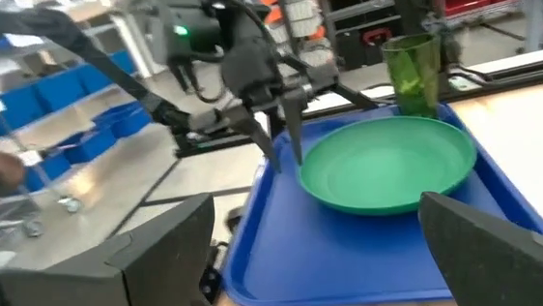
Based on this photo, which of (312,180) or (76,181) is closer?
(312,180)

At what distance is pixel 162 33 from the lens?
33.3cm

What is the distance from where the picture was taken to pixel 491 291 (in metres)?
0.072

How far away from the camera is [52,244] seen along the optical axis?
8.541 ft

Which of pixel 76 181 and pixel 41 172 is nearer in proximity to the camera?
pixel 41 172

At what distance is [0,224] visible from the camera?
290.2cm

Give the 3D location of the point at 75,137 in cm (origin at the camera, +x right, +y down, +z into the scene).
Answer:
(-222.8, -18.2, 364.4)

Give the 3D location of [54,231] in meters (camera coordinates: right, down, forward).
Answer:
(-1.891, 0.688, 2.800)

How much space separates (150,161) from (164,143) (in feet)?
1.306

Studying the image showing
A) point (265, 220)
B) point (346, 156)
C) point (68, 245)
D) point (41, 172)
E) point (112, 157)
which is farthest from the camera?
point (112, 157)

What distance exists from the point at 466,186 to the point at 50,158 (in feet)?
11.998

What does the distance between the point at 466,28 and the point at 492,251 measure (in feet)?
15.079

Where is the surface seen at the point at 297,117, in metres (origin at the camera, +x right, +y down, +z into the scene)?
(0.030, -0.041, 0.365)

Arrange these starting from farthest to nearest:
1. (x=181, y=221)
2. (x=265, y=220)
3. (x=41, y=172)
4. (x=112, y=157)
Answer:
(x=112, y=157), (x=41, y=172), (x=265, y=220), (x=181, y=221)

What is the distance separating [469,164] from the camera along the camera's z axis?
374 mm

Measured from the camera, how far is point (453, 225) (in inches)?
3.34

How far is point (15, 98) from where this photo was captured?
2.783 meters

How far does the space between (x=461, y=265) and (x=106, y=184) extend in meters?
3.811

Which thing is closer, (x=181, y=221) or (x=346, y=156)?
(x=181, y=221)

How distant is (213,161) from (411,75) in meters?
2.663

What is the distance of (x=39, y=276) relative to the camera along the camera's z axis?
4.2 centimetres

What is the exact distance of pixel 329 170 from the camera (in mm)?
511

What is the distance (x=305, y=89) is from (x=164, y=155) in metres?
3.541
